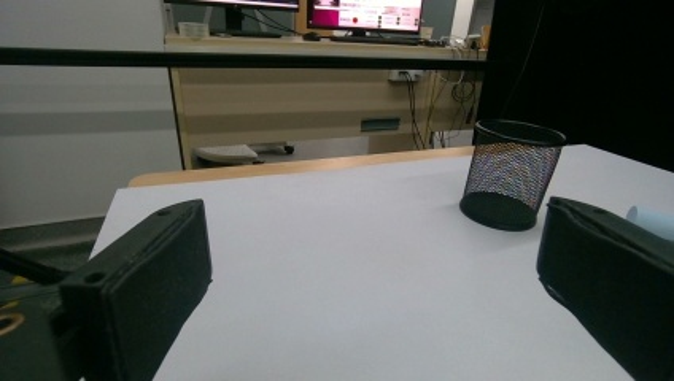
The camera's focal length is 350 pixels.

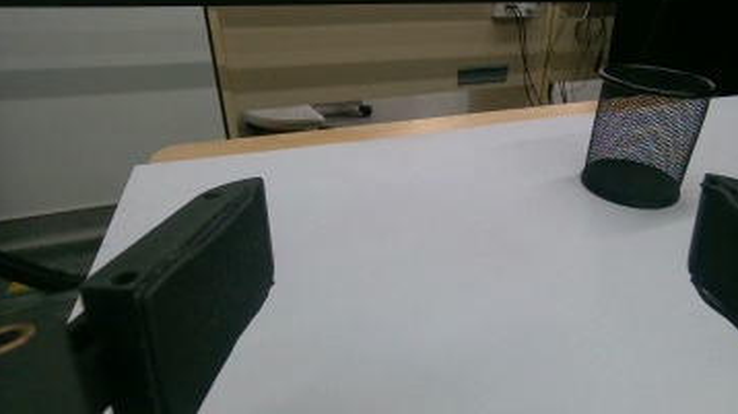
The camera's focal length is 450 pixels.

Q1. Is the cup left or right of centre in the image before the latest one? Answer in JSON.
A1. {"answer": "right"}

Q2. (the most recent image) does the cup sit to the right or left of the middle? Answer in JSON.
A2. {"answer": "right"}

